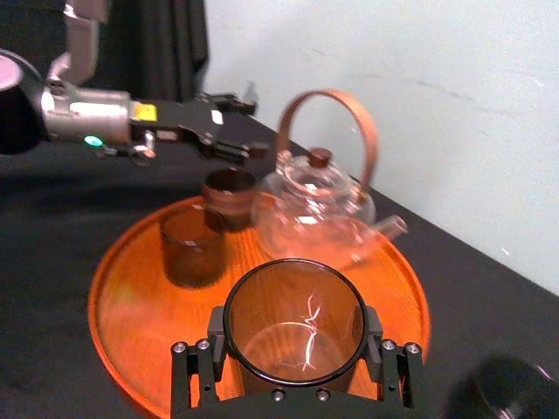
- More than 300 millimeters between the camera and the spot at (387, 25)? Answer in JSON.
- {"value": true}
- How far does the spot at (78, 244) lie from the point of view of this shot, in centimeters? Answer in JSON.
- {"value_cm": 40.2}
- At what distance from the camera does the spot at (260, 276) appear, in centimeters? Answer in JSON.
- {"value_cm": 18.9}
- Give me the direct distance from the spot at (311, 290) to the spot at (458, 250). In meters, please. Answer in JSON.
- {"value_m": 0.339}
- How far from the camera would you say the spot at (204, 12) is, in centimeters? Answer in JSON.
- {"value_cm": 95.8}
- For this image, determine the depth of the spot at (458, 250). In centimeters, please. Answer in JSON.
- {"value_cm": 45.7}
